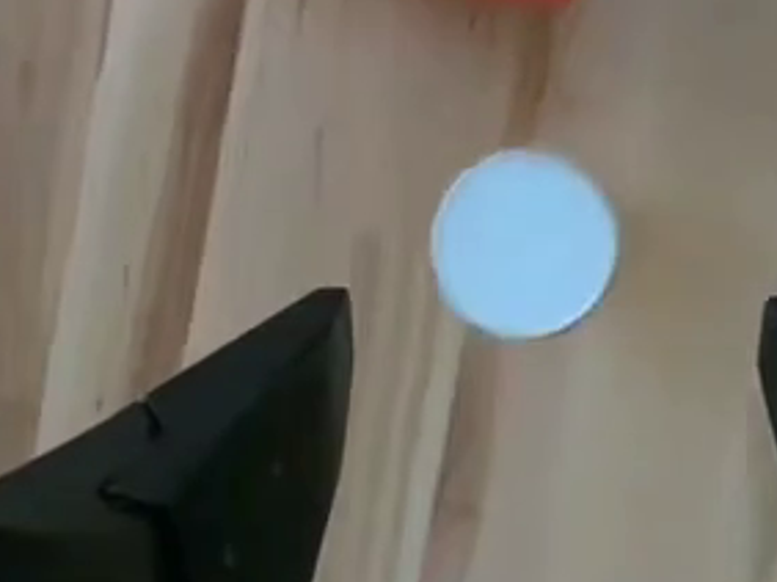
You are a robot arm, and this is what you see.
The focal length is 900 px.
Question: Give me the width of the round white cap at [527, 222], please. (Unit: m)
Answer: 0.044 meters.

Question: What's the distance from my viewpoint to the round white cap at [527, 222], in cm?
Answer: 21.7 centimeters.

